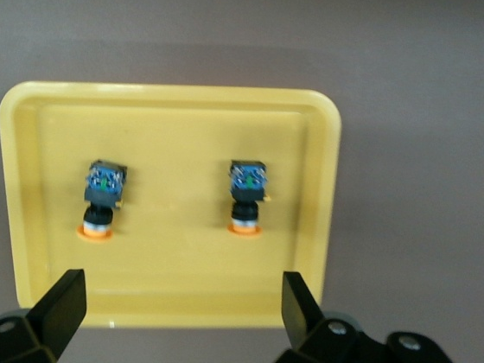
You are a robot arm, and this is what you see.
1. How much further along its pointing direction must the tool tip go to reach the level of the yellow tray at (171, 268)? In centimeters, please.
approx. 21.8 cm
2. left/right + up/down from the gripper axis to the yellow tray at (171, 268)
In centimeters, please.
left: 3.2 cm, down: 9.7 cm
